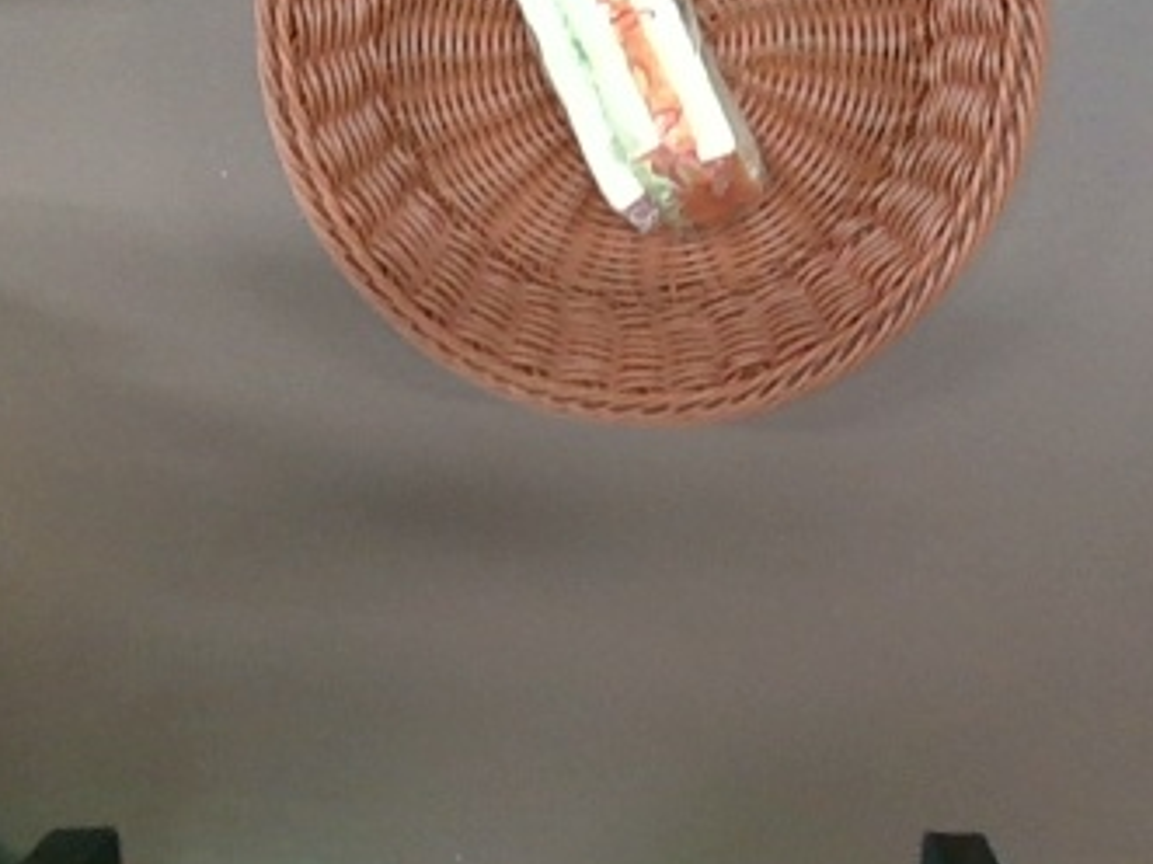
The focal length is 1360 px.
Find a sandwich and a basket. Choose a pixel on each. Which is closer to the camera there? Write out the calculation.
Sandwich: pixel (628, 40), depth: about 46.1 cm
Basket: pixel (381, 162), depth: about 55.5 cm
Comparison: 46.1 < 55.5
Closer to the camera: sandwich
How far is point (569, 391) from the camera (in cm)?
54.9
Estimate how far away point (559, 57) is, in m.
0.470
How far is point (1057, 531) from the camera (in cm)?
61.8
